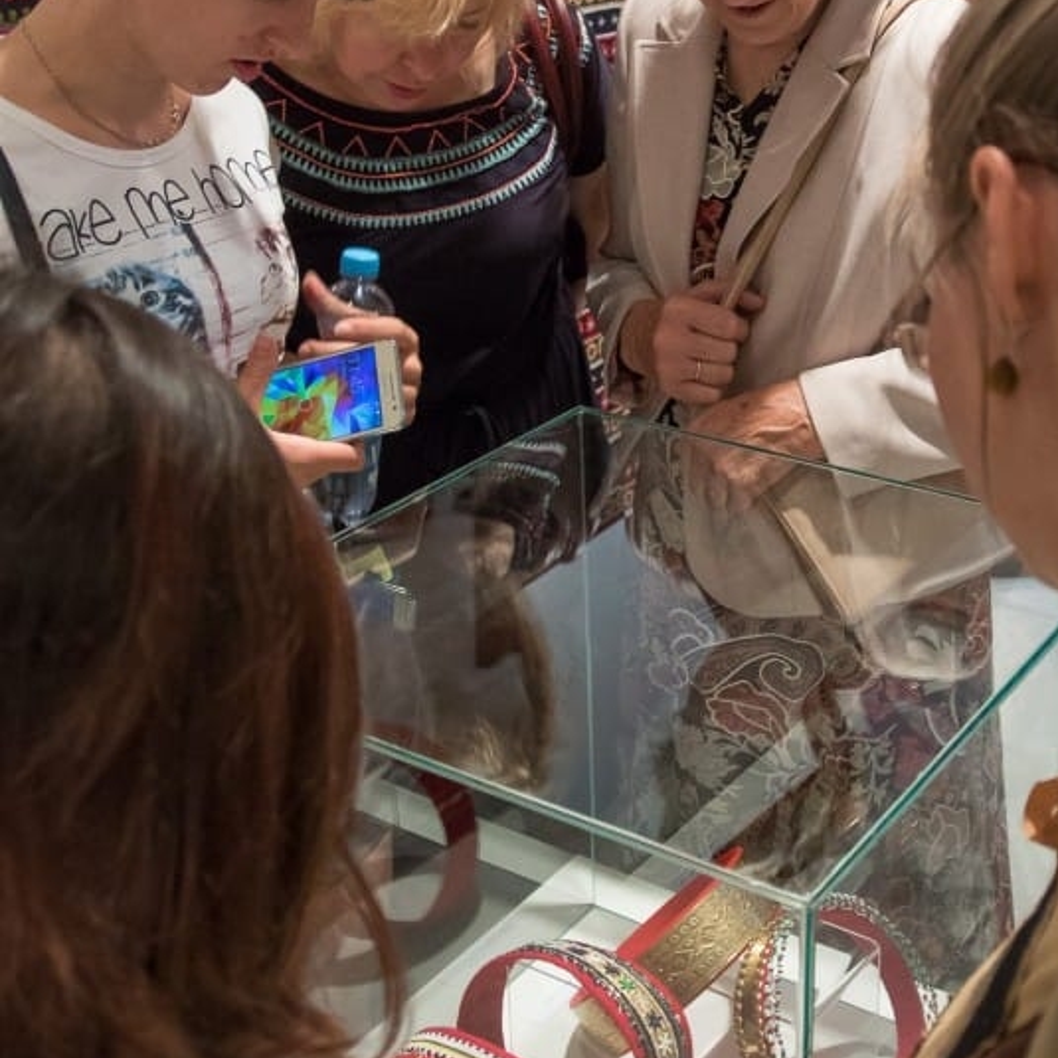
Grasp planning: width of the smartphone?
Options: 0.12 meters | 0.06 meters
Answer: 0.06 meters
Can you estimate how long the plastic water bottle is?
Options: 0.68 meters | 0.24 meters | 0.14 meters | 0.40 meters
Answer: 0.24 meters
